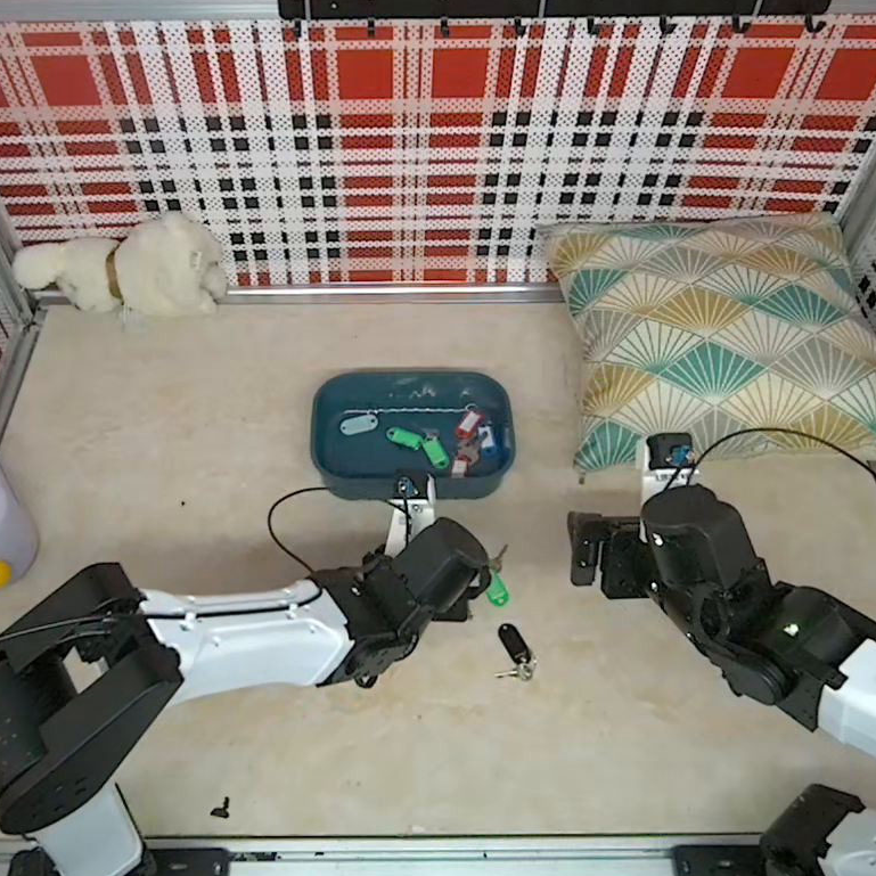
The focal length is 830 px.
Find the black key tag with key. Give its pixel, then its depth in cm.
(514, 644), 90.2 cm
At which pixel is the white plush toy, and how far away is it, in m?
(165, 268), 1.129 m
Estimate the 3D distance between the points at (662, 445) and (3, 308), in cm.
98.4
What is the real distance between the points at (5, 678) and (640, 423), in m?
0.698
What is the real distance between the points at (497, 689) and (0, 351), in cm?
85.4
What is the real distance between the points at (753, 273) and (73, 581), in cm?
86.1
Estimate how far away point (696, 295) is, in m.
1.002
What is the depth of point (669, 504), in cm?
63.1
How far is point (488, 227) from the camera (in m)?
1.229
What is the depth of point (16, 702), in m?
0.468
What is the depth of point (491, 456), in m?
1.043
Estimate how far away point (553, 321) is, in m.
1.228
